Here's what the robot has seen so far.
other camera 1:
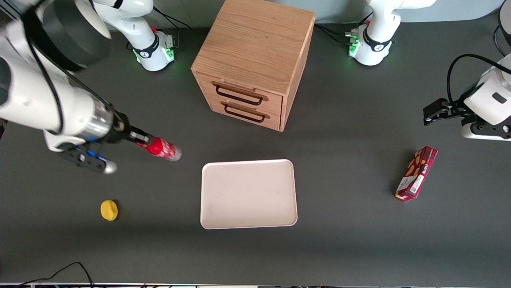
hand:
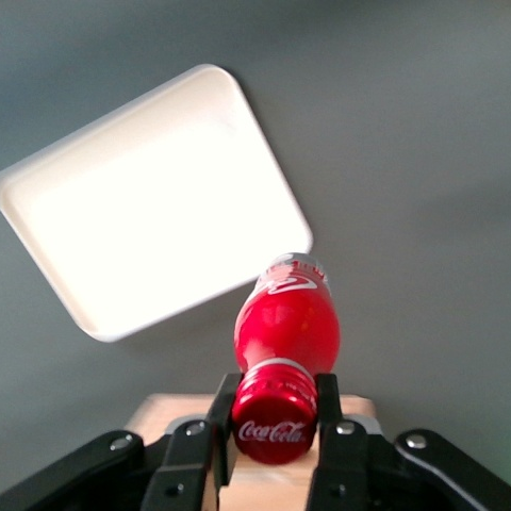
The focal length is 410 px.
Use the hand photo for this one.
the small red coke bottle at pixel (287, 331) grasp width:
4.2 cm
